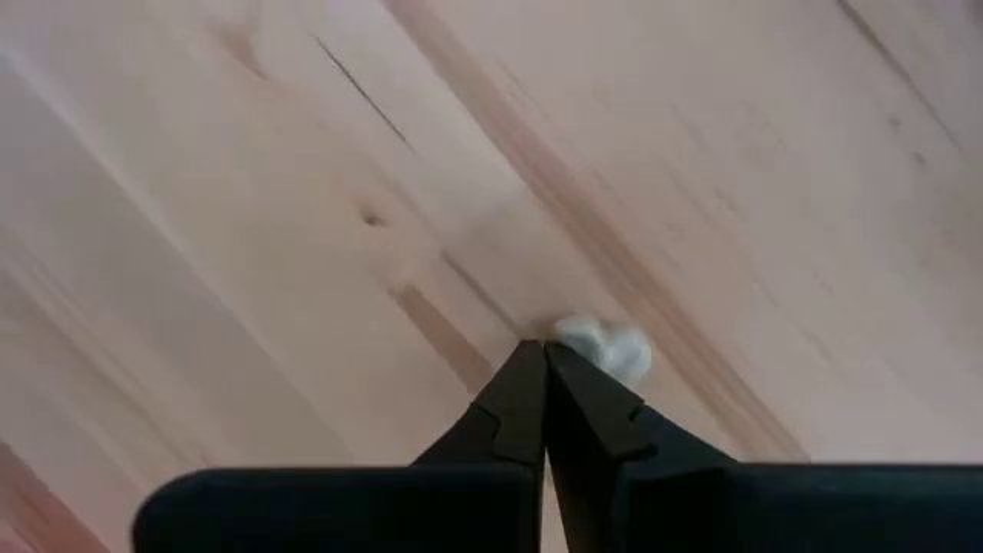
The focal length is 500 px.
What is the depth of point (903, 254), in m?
0.088
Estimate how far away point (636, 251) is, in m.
0.101
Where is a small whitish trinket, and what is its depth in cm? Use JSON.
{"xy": [604, 349], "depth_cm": 10.8}
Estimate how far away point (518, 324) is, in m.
0.114
